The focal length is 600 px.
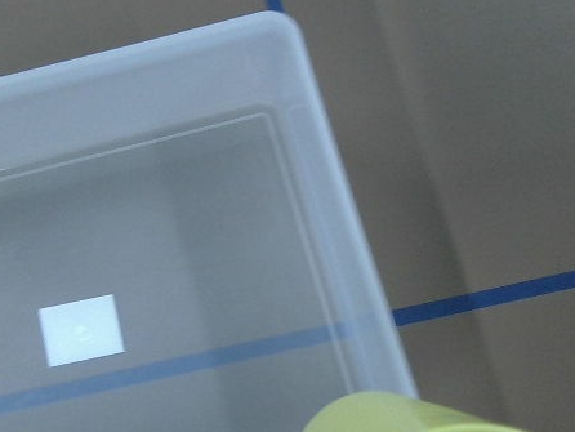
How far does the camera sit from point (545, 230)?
13.22 inches

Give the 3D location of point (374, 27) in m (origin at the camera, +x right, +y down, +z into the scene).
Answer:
(0.049, -0.105, 0.341)

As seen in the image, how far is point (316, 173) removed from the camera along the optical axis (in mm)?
333

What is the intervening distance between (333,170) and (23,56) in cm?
18.7

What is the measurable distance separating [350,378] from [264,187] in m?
0.114

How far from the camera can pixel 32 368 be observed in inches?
12.68

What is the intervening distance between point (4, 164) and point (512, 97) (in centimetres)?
28.7

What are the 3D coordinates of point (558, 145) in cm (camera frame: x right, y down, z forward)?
(14.9, -3.9, 33.9)

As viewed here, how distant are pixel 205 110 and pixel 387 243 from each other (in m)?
0.125

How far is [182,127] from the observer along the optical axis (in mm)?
334

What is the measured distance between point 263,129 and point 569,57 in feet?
0.572

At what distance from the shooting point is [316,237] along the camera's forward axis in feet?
1.083

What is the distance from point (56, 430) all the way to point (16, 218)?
119mm

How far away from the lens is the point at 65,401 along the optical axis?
0.321m

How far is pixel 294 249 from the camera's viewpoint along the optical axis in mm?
330

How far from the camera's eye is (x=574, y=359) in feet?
1.087

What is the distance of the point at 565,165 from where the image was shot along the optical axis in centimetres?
33.9

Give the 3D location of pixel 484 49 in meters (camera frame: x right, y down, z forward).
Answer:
(0.109, -0.093, 0.342)
